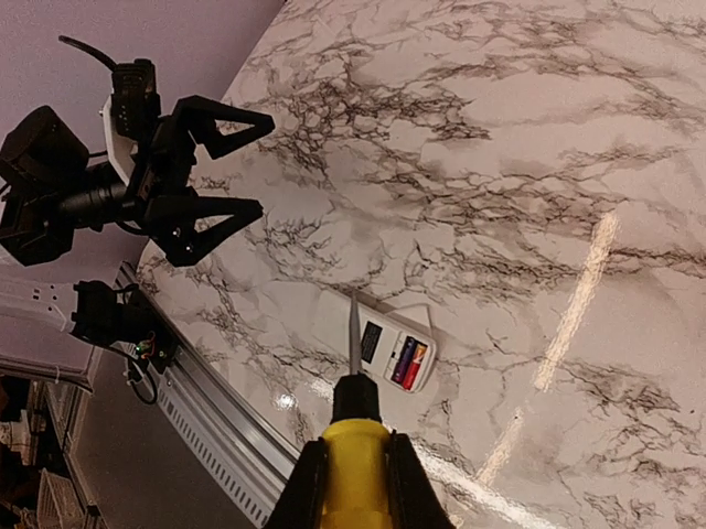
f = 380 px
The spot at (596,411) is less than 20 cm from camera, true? no
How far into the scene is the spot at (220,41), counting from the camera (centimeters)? about 70.4 cm
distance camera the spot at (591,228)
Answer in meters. about 0.280 m
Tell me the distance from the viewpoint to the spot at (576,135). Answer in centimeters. about 30.5 cm
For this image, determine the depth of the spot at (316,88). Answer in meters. about 0.527 m
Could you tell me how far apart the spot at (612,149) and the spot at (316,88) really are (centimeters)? about 41.0 cm
